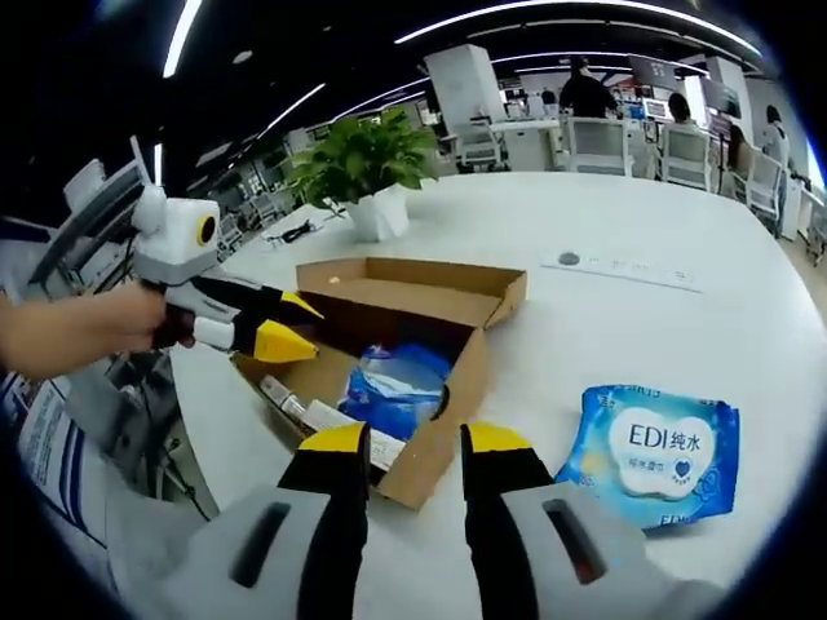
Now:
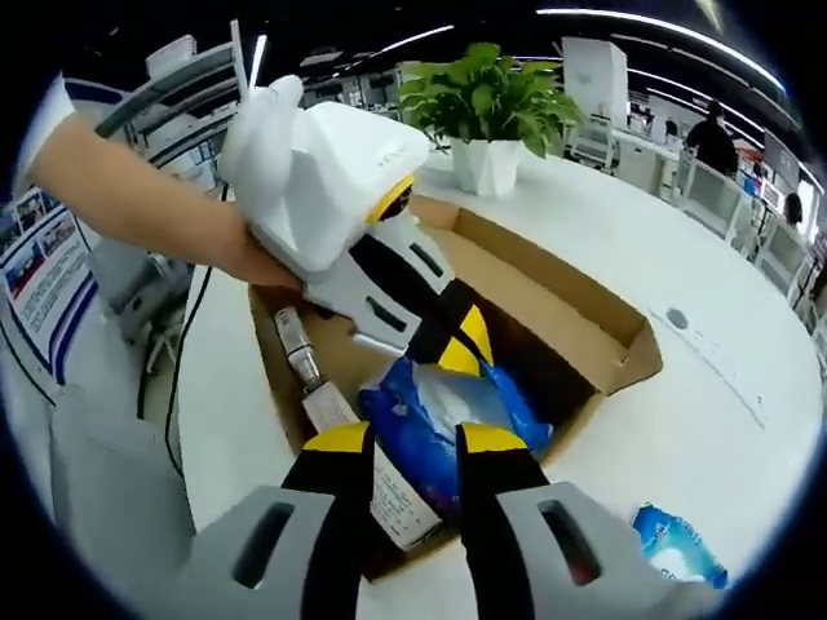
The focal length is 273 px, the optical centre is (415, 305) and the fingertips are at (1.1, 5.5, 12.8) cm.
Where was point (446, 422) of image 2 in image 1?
[394, 393]
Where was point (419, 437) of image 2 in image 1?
[382, 408]
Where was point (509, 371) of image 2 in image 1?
[422, 344]
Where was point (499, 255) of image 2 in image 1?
[404, 280]
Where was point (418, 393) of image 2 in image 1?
[370, 383]
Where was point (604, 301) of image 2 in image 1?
[472, 274]
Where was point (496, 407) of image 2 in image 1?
[426, 371]
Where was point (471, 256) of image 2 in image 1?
[384, 289]
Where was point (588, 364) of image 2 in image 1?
[468, 316]
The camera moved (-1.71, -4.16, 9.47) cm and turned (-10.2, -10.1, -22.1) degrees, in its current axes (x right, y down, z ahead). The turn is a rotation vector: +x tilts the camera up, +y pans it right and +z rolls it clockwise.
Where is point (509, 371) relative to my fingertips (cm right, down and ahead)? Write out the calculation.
Same point in image 1: (422, 344)
Lens distortion: small
Corrected for the turn = (422, 344) rotated by (10.2, 10.1, 22.1) degrees = (463, 305)
Shift in y = 305 - 371 = -66 px
Pixels from centre = 305 - 305 = 0 px
Depth = (focal length * move down - pixels from centre * move ahead) / shift = (273 * (-4.16) - 0 * 9.47) / (-66) = (-1135.68 - 0) / (-66) = -1135.68 / (-66) = 17.2 cm
Right of the camera: about 6.4 cm
Down from the camera: about 4.5 cm
Offset = (right, down, depth) - fingertips = (6.4, 4.5, 17.2) - (1.1, 5.5, 12.8) = (5.3, -1.0, 4.4) cm
If I closed now, would that point be between the fingertips? no
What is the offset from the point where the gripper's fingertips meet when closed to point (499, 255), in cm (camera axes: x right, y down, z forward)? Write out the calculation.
Same point in image 1: (404, 280)
Lens distortion: too large to triangulate
Depth: about 34.4 cm
Right of the camera: about 11.1 cm
Down from the camera: about -6.6 cm
Offset = (right, down, depth) - fingertips = (11.1, -6.6, 34.4) - (1.1, 5.5, 12.8) = (10.0, -12.1, 21.6) cm
If I closed now, would that point be between the fingertips? no
